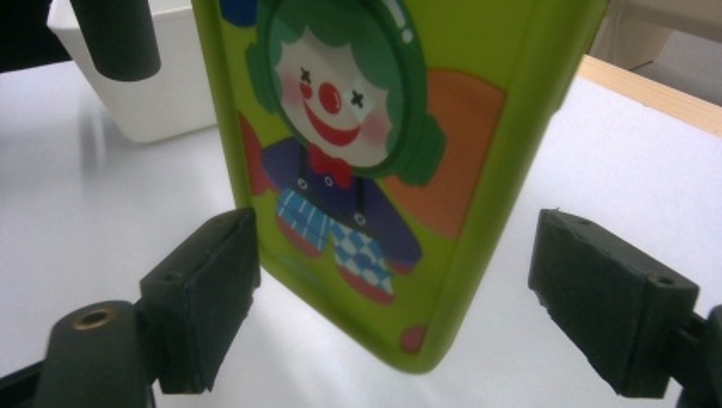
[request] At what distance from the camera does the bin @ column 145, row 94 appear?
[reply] About 270 millimetres
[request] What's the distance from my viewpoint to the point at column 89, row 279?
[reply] About 209 millimetres
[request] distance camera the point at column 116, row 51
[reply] About 151 millimetres
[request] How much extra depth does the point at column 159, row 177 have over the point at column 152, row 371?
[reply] About 212 millimetres
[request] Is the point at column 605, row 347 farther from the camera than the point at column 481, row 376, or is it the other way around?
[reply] The point at column 481, row 376
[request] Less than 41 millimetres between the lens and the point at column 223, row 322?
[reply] No
